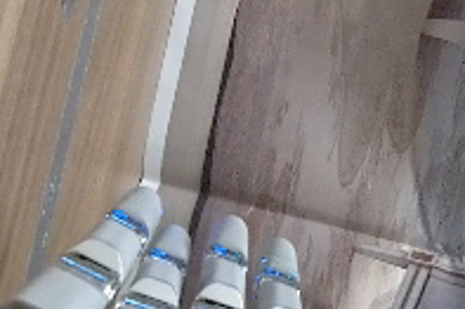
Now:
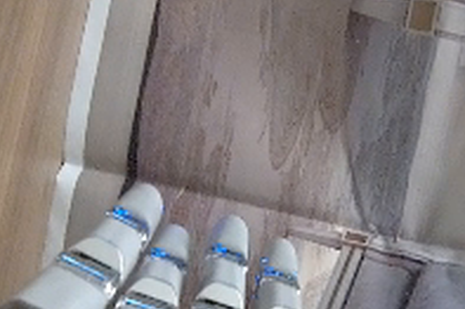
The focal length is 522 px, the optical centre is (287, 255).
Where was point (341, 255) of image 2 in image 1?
[406, 274]
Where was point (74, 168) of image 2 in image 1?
[151, 184]
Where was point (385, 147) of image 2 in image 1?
[454, 167]
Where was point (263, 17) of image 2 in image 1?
[334, 40]
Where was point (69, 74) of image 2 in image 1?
[151, 95]
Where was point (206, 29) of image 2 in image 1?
[279, 52]
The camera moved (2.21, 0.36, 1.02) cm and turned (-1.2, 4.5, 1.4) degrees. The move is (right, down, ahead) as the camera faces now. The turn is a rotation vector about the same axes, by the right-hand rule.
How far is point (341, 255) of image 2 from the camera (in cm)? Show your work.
Match in image 1: (406, 274)
Lens distortion: small
Corrected for the turn = (406, 274) rotated by (1.2, -4.5, -1.4) degrees = (364, 260)
Disparity in x = 364 - 341 = 23 px
Pixels from centre = 364 - 287 = 77 px
Depth = (focal length · move right - pixels from centre · move ahead) / disparity = (522 · 2.21 - 77 · 1.02) / 23 = (1153.62 - 78.54) / 23 = 1075.08 / 23 = 46.7 cm
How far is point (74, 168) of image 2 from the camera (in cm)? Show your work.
Match in image 1: (151, 184)
Lens distortion: small, but non-square pixels can throw off triangulation
Estimated depth ≈ 44.4 cm
